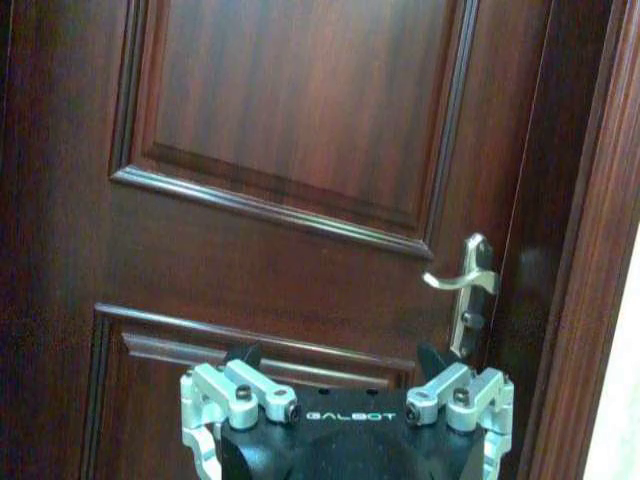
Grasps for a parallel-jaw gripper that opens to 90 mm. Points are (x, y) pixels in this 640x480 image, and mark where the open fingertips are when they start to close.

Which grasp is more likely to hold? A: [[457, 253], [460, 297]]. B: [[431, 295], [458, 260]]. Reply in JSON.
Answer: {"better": "A", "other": "slips"}

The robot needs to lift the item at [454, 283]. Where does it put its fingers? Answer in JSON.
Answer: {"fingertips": [[448, 292], [451, 262]]}

